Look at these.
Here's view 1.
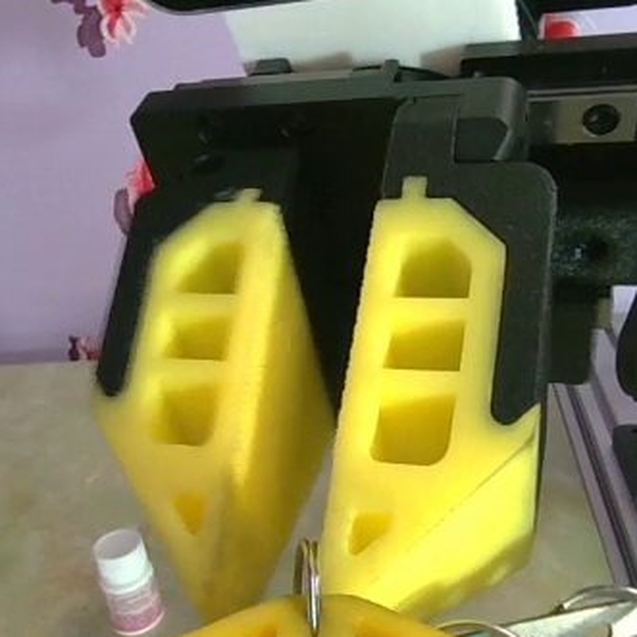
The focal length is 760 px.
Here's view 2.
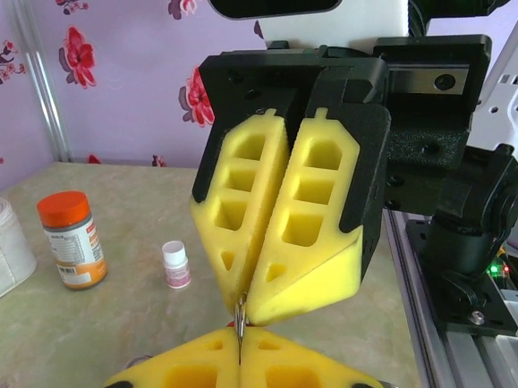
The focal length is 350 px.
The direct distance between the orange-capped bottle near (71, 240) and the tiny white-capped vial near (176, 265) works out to 11.8 centimeters.
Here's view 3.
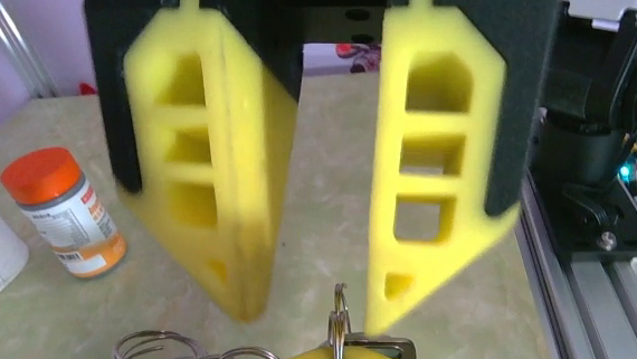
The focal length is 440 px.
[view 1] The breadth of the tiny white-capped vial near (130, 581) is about 2.7 centimeters.
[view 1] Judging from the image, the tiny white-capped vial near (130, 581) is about 5.6 centimeters long.
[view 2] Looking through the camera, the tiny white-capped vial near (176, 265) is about 40.0 centimeters away.
